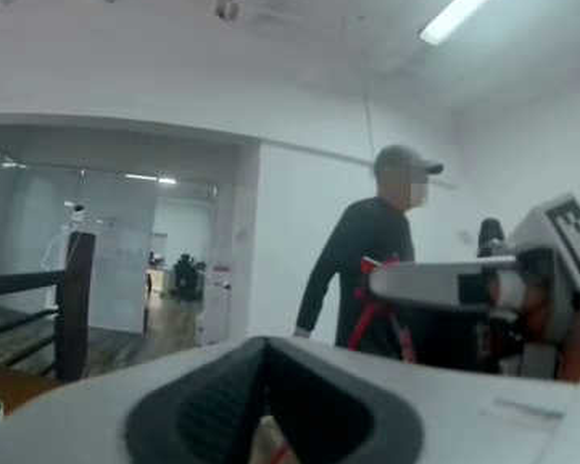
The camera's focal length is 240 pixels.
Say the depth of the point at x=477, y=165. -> 2.590 m.
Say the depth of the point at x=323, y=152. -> 2.104 m.
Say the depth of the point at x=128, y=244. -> 3.305 m.
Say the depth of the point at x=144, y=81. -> 1.580 m.
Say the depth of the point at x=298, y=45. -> 2.125 m.
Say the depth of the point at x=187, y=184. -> 3.840 m.
